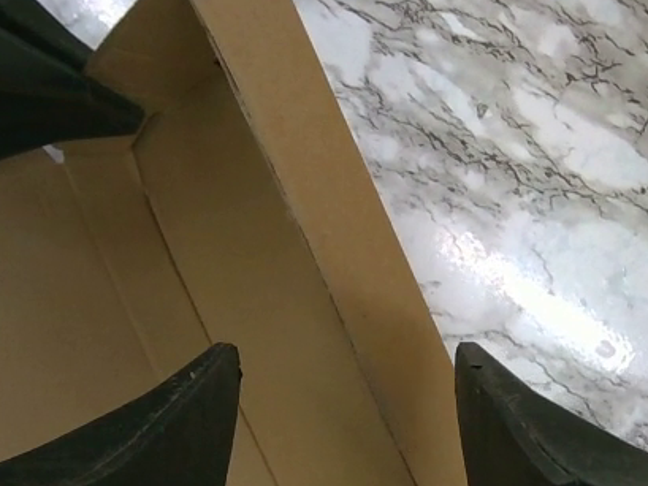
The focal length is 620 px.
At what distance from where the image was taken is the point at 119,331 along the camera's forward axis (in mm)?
258

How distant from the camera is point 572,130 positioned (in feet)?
0.906

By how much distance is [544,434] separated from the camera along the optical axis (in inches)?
3.31

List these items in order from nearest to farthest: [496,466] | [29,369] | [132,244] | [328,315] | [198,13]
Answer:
[496,466] → [198,13] → [328,315] → [29,369] → [132,244]

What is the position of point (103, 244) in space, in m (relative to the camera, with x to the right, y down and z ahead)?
(-0.089, 0.001, 0.260)

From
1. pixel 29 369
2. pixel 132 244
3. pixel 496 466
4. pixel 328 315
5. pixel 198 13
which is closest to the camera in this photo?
pixel 496 466

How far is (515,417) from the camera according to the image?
9.2 centimetres

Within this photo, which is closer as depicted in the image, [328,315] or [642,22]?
[328,315]

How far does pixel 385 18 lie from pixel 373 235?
0.498 ft

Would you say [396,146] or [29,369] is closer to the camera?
[29,369]

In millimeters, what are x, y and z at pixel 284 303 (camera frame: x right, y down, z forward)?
(-14, 22, 227)

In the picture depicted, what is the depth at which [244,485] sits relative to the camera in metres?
0.268

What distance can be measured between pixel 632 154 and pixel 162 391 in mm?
244

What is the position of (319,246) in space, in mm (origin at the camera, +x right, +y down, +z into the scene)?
(-1, 1, 153)

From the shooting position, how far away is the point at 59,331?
243 mm

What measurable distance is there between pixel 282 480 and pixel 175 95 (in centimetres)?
16.6

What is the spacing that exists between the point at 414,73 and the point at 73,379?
0.624 feet

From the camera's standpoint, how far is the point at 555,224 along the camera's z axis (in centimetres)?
27.6

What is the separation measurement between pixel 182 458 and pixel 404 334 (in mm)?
74

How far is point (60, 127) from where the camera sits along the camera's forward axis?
21.6cm

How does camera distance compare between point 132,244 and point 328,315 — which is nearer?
point 328,315

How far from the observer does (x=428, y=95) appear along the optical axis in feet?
0.913

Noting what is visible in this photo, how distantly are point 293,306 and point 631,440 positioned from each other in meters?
0.175
